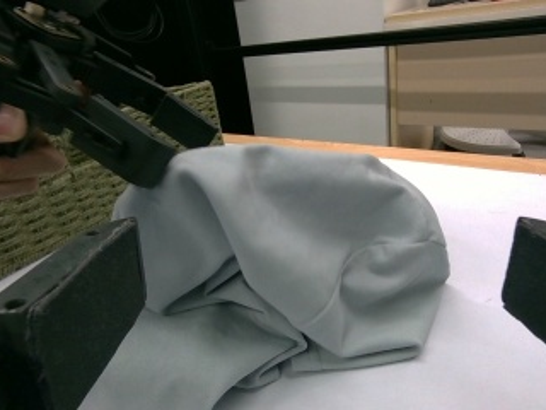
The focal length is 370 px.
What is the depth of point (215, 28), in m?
1.568
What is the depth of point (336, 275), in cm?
22.2
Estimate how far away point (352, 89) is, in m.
1.600
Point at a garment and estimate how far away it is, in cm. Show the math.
Pixel: (296, 258)
Edges: (265, 147), (265, 383)
Span in pixels = 383 − 147 = 236 px
Physical span ≈ 14.0 cm
Depth = focal length × physical span ÷ span in pixels = 370 × 14.0 ÷ 236 = 21.9 cm
